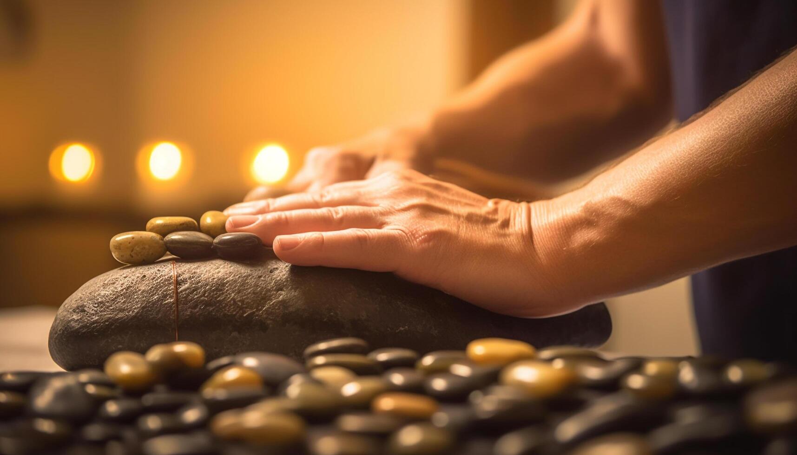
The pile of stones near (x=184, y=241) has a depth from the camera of 545 mm.
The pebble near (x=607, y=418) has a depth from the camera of 332 mm.
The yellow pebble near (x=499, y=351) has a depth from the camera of 414 mm.
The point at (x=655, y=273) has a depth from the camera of 532 mm.
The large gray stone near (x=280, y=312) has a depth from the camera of 512 mm.
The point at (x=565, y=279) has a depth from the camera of 534 mm.
